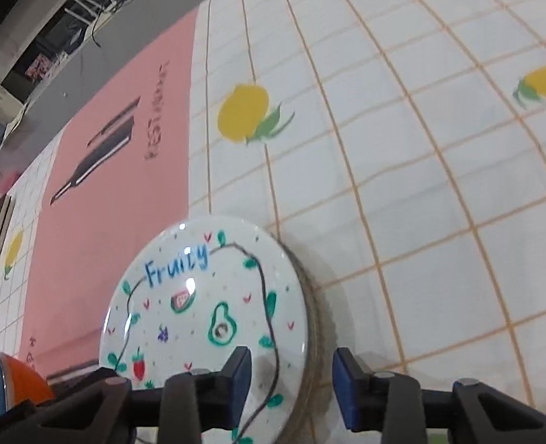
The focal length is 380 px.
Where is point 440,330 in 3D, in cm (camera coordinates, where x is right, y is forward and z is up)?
(7.1, 14.8, -4.5)

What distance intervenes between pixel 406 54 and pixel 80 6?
1.696 m

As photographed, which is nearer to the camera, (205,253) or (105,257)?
(205,253)

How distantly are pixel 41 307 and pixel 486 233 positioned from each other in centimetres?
41.7

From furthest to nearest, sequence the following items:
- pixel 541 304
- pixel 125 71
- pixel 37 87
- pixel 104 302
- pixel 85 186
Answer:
pixel 37 87
pixel 125 71
pixel 85 186
pixel 104 302
pixel 541 304

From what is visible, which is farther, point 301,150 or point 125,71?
point 125,71

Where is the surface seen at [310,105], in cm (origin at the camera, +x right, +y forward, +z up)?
(2.4, 25.1, 7.9)

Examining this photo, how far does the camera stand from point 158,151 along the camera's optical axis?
33.5 centimetres

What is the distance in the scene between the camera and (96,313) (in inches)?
11.44

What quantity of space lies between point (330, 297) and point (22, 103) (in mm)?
2151

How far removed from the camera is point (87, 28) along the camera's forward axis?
1.387 metres

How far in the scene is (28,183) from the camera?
1.907ft

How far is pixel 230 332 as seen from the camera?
0.554 ft

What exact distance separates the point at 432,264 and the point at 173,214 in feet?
0.621

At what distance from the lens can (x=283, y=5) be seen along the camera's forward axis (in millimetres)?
338

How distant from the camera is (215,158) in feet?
0.925

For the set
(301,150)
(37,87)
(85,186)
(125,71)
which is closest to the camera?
(301,150)

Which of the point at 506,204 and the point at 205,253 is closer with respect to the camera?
the point at 506,204

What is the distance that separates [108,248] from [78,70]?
1.477 meters

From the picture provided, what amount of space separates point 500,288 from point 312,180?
0.121 metres

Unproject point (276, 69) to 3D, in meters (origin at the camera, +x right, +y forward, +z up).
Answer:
(0.001, 0.291, 0.122)

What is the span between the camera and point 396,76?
22.2 cm

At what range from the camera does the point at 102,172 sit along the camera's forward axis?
388 millimetres
